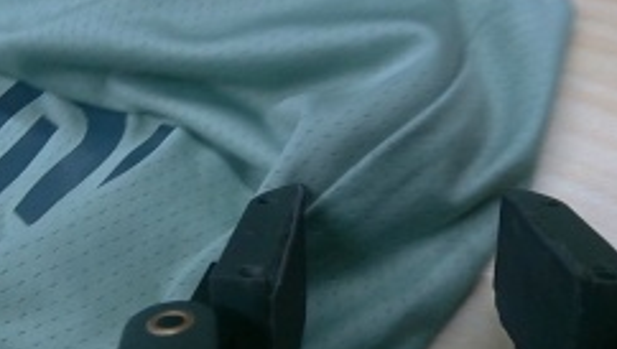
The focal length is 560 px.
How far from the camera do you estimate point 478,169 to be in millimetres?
104

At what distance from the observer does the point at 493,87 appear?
0.117 meters

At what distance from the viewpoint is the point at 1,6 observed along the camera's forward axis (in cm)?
17.8

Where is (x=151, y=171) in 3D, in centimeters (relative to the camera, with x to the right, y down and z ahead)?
(-3.3, 0.0, 12.0)

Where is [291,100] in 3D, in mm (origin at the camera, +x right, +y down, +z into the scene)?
(-3, -17, 127)

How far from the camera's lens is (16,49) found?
15.5 cm

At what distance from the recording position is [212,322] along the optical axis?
0.224ft

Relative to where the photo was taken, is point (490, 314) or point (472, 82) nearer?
point (490, 314)

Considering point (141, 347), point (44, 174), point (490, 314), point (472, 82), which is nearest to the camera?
point (141, 347)

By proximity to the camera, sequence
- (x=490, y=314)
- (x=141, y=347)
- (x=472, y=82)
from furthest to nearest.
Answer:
(x=472, y=82) > (x=490, y=314) > (x=141, y=347)

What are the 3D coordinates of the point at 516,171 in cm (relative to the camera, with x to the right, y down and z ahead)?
(4.0, 0.0, 10.3)

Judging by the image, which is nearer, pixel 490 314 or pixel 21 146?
pixel 490 314

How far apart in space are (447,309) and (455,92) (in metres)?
0.044

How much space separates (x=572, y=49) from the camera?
138mm

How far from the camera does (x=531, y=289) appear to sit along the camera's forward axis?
7.6cm

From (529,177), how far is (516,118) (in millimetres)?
13

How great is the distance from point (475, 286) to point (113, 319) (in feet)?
0.215

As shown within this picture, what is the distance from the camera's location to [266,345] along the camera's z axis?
6.9cm

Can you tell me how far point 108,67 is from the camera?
0.475 ft

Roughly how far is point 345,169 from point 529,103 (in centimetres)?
4.2

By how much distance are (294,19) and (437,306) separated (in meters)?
0.079

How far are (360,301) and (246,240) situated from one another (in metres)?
0.027
